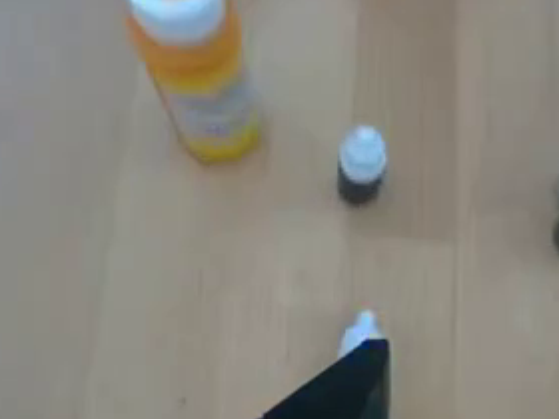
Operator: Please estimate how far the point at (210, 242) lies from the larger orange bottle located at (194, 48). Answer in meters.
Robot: 0.090 m
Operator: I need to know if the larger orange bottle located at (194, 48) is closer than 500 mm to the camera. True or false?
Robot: True
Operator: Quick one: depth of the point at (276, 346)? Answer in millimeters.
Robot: 263 mm
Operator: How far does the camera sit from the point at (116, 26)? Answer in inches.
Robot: 12.6 in
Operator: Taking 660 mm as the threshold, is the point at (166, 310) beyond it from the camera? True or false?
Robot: False
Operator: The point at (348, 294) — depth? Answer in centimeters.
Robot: 27.0 cm
